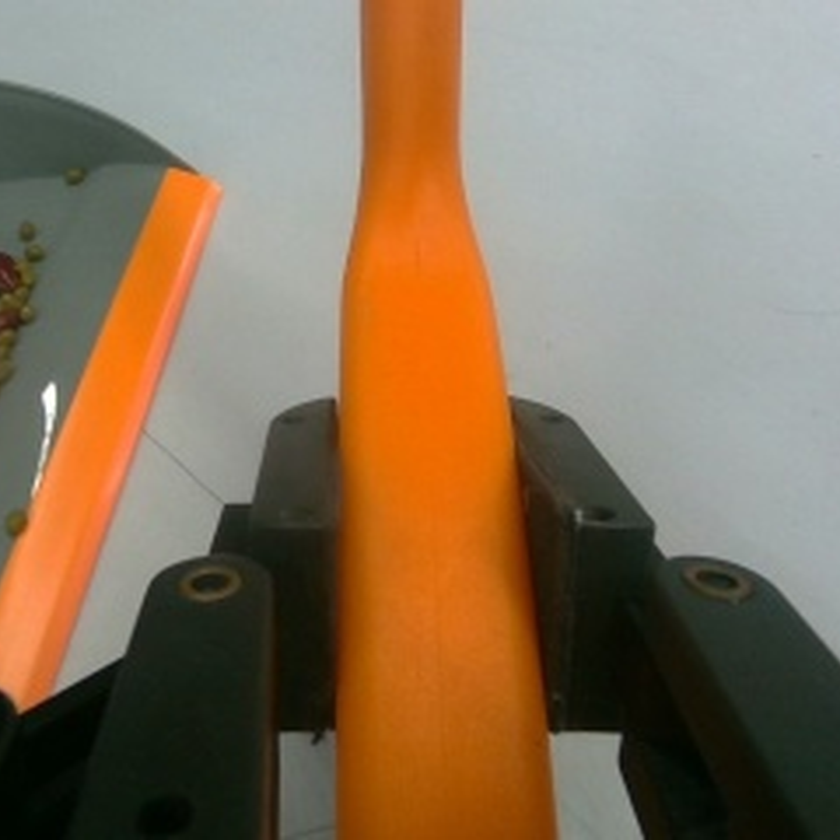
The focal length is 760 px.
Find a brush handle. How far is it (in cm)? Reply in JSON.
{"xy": [439, 708], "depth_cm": 7.5}
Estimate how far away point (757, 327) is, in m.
0.196
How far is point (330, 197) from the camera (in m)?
0.229
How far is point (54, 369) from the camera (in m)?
0.200
